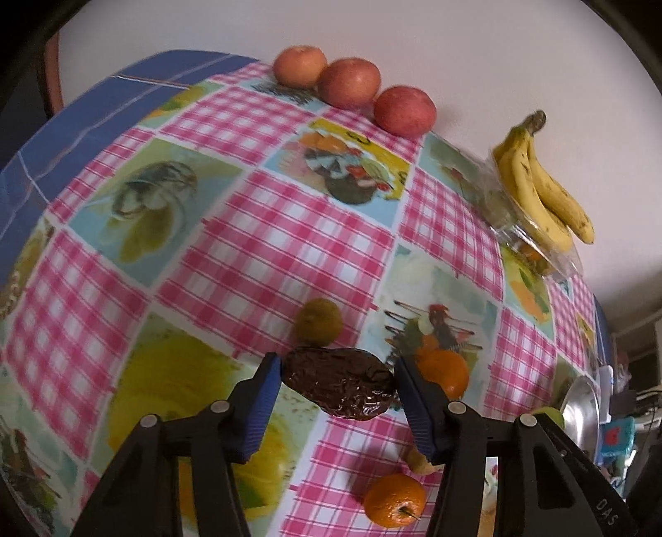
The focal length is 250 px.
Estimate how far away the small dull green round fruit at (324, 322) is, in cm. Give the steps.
True span ≈ 2.6 cm
Endpoints: (294, 321), (343, 323)
Apparent span = √((343 − 294)² + (323 − 321)²) = 49 px
Depth = focal length × true span ÷ apparent span = 250 × 2.6 ÷ 49 = 13.3 cm
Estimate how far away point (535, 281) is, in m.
0.248
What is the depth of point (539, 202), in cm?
19.3
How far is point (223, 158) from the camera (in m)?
0.172
